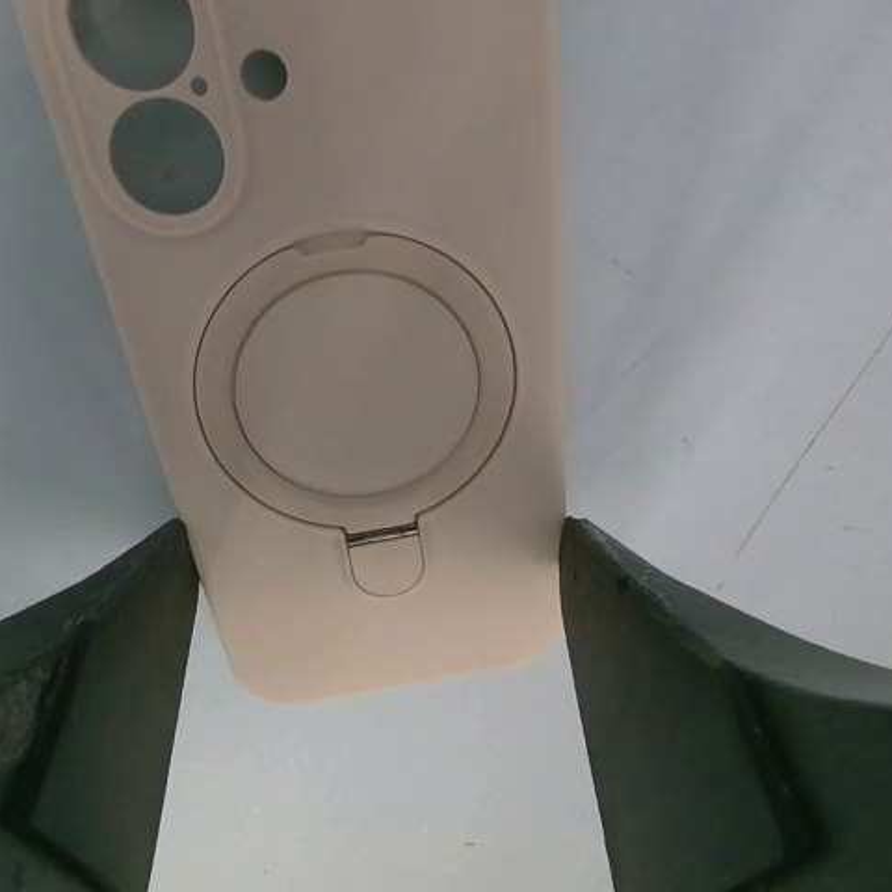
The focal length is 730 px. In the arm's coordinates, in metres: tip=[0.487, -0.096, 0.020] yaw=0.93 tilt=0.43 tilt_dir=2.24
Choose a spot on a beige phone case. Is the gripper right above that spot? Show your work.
Beige phone case: pixel (318, 181)
Where the gripper would land: (380, 538)
Gap right in the picture ≈ -0.009 m
Gap up in the picture ≈ 0.069 m
Picture right, in the arm's axes = (cos(yaw), sin(yaw)) = (cos(0.93), sin(0.93)) = (0.598, 0.802)
Picture up, in the arm's axes = (-sin(yaw), cos(yaw)) = (-0.802, 0.598)
Move = gap right × picture right + gap up × picture up = -0.009 × (0.598, 0.802) + 0.069 × (-0.802, 0.598) = (-0.061, 0.034) m
Target = tip + move = (0.487, -0.096) + (-0.061, 0.034) = (0.426, -0.062) m
Length of the move = √((-0.061)² + 0.034²) = 0.070 m
Lined up (within 0.02 m)? 0.070 ≥ 0.02, so no
